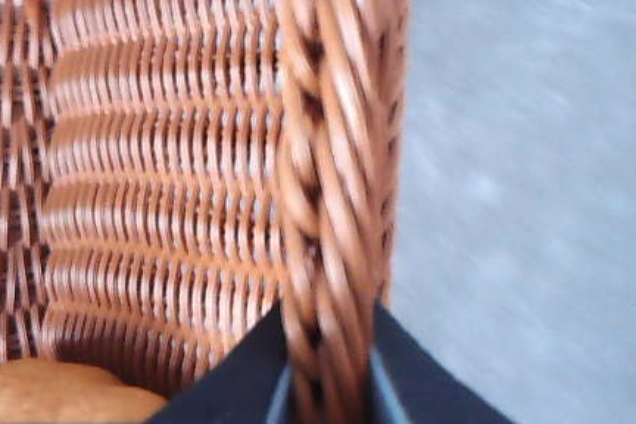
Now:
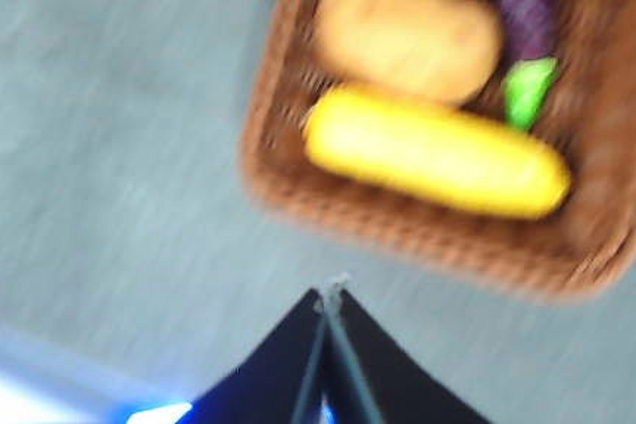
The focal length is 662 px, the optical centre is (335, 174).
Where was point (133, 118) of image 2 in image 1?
hidden
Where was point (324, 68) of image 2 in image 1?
hidden
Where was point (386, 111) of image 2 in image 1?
out of view
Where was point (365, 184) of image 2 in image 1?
out of view
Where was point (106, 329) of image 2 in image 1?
out of view
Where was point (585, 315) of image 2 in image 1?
out of view
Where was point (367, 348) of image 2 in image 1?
on the gripper
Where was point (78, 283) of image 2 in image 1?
out of view
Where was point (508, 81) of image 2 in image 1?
out of view
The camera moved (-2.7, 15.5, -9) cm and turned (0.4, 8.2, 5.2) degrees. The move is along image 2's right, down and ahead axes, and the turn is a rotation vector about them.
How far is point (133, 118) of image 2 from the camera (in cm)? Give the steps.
Same point in image 1: hidden, so can't triangulate
Depth ≈ 43.8 cm
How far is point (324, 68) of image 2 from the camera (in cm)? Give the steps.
Same point in image 1: hidden, so can't triangulate
Depth ≈ 35.8 cm
